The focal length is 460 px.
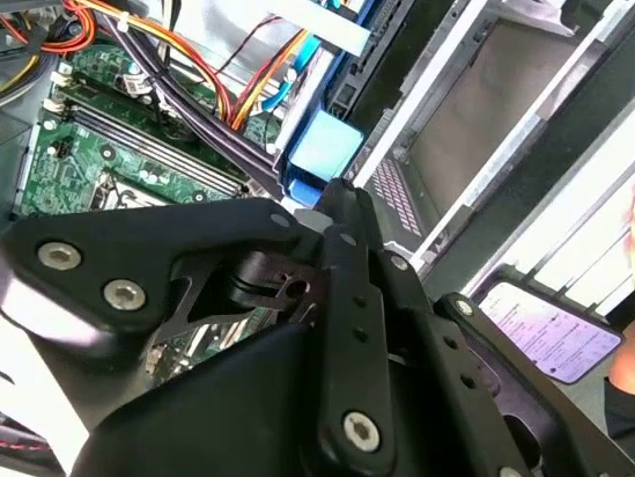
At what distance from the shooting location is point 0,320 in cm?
6.9

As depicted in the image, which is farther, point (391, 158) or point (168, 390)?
point (391, 158)

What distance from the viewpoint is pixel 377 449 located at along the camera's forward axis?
63 millimetres

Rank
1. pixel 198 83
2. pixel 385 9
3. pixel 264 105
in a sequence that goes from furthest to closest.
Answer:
pixel 198 83 > pixel 264 105 > pixel 385 9

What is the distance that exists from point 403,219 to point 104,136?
0.728 ft

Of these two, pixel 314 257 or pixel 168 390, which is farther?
pixel 314 257

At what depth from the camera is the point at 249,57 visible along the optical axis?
323 mm

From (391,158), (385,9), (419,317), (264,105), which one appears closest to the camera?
(419,317)

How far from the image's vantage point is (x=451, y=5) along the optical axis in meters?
0.170

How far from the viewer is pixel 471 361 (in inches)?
3.64

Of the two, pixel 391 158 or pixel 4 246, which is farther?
pixel 391 158

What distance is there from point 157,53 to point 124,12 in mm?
37

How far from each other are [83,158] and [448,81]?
27.6cm

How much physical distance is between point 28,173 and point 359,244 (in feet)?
1.104

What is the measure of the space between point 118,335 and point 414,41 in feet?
0.516

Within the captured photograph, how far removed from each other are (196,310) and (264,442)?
0.047 m

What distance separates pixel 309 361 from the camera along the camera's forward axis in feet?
0.261

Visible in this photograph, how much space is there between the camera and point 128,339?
0.067 metres

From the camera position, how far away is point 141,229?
87 millimetres

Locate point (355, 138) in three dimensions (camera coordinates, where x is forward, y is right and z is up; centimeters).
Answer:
(19.1, 1.6, 4.2)

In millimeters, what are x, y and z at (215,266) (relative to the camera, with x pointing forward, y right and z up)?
(102, -23, -6)

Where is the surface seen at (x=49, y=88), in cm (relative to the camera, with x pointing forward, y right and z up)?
(32.3, -19.3, 10.8)

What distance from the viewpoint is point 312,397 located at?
69 mm
